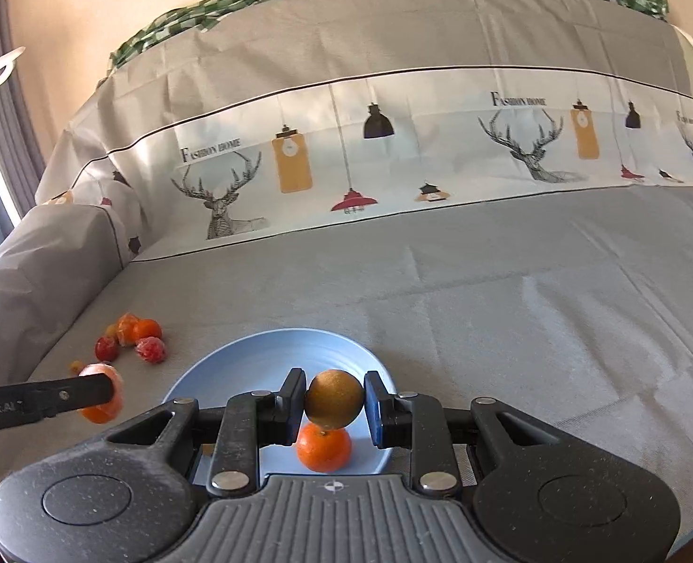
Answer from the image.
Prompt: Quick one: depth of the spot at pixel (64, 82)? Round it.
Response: Approximately 0.66 meters.

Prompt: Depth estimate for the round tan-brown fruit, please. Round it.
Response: Close to 0.12 meters.

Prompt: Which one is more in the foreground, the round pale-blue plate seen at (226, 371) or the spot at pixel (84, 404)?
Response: The spot at pixel (84, 404) is nearer the lens.

